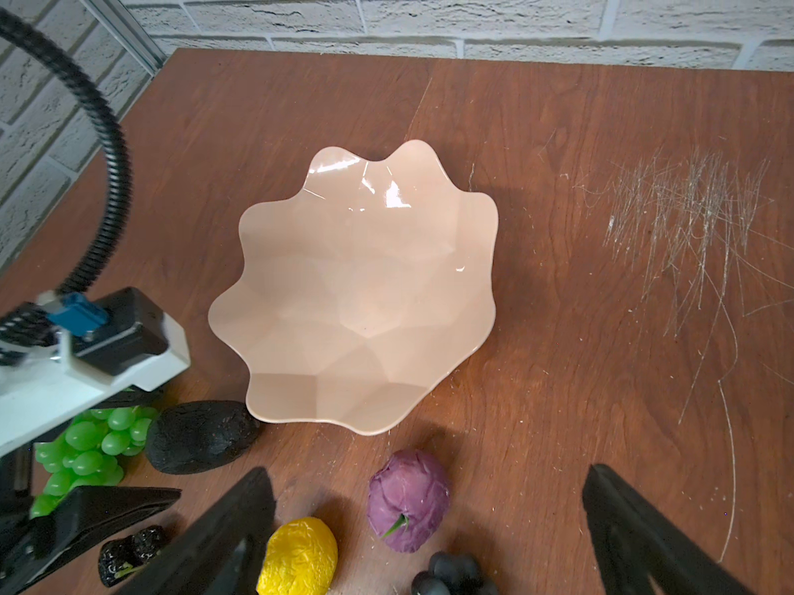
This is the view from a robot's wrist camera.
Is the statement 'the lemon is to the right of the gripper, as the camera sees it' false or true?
false

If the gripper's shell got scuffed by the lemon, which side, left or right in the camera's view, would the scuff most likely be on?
left

